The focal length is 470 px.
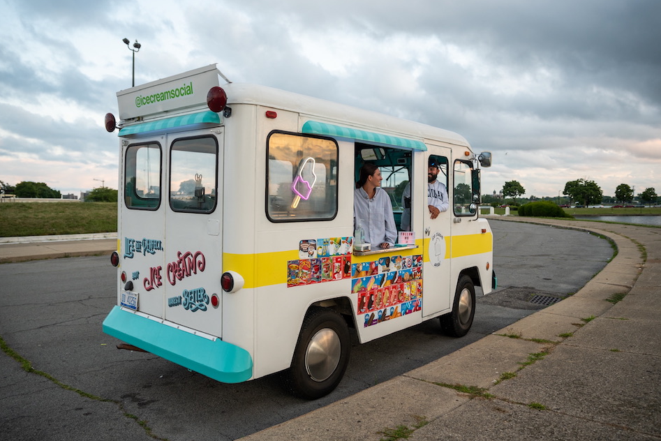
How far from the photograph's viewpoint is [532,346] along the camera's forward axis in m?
5.32

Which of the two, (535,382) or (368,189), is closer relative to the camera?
(535,382)

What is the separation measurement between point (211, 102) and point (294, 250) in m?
1.32

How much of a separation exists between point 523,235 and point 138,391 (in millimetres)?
20425

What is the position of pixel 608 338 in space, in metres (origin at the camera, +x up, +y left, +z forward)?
(-1.39, -3.29, 5.58)

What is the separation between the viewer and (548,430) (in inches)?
130

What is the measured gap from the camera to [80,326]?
644 cm

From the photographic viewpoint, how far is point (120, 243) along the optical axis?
15.7ft

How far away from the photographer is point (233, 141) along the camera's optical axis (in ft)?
11.8

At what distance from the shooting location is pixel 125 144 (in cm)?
475

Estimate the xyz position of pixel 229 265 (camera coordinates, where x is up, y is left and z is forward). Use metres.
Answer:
(-0.34, 0.77, 3.60)

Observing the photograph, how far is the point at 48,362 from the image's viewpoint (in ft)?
16.7

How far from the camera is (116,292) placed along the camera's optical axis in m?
8.71

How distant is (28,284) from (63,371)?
544cm

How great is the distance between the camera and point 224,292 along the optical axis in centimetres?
365

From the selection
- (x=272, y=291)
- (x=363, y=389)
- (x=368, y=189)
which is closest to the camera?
(x=272, y=291)

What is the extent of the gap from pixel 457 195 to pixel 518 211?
142 feet

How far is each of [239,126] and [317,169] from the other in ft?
2.81

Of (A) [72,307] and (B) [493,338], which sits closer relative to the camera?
(B) [493,338]

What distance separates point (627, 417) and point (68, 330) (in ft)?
20.6

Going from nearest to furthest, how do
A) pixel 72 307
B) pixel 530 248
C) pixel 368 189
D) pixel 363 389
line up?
pixel 363 389, pixel 368 189, pixel 72 307, pixel 530 248

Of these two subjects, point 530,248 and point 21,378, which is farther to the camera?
point 530,248

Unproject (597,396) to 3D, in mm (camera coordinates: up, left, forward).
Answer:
(-1445, -2193, 3875)
